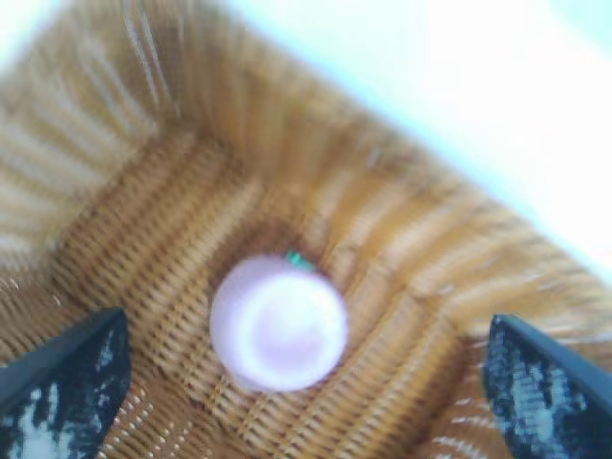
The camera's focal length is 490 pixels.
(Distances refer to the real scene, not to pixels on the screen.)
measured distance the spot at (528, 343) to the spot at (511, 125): 29.0 centimeters
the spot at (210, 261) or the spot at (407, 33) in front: The spot at (210, 261)
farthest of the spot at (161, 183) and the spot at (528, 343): The spot at (161, 183)
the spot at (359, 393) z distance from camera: 30.1 centimeters
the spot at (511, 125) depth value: 35.8 centimeters
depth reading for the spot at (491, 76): 35.2 centimeters
